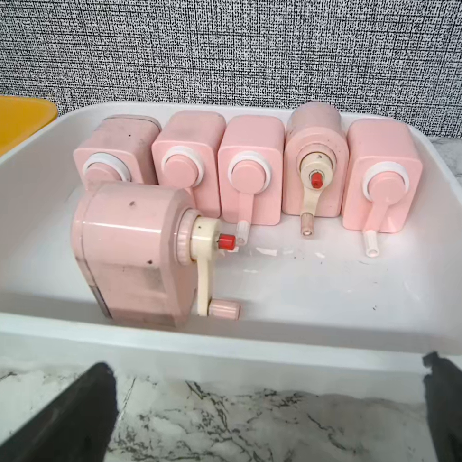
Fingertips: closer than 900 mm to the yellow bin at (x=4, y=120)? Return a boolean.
True
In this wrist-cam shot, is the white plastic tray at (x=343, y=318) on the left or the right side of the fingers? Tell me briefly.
Right, as far as I can tell.
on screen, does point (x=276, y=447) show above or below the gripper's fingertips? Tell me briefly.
Point (x=276, y=447) appears below the gripper's fingertips in the photo.
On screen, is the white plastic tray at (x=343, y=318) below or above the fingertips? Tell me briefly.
The white plastic tray at (x=343, y=318) appears above the fingertips in the photo.
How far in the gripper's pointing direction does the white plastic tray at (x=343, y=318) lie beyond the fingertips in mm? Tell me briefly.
Roughly 108 mm.
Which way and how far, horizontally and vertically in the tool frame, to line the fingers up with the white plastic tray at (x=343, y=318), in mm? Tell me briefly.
It's 52 mm right and 85 mm down.
